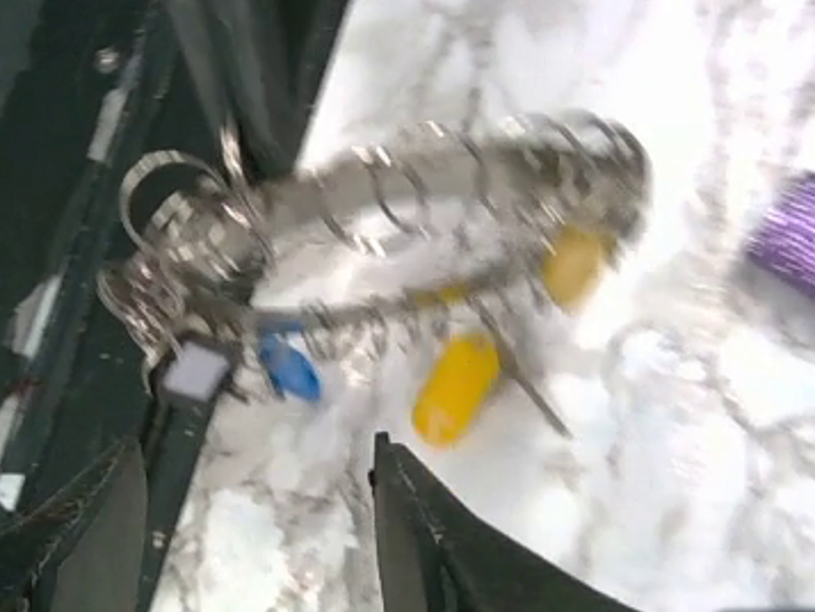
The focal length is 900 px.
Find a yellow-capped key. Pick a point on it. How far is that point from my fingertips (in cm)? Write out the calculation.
Where the fingertips would meet: at (257, 466), depth ≈ 14.9 cm
Yellow-capped key: at (466, 371), depth ≈ 34.5 cm
Ahead = object depth - fingertip depth = 34.5 - 14.9 = 19.6 cm
Right of the fingertips ≈ 7.2 cm
Down from the fingertips ≈ -1.1 cm
Total distance = sqrt(ahead^2 + right^2 + down^2) = sqrt(19.6^2 + 7.2^2 + (-1.1)^2) = 20.9 cm
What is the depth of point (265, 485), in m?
0.367
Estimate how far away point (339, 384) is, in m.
0.367
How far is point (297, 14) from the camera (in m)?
0.191
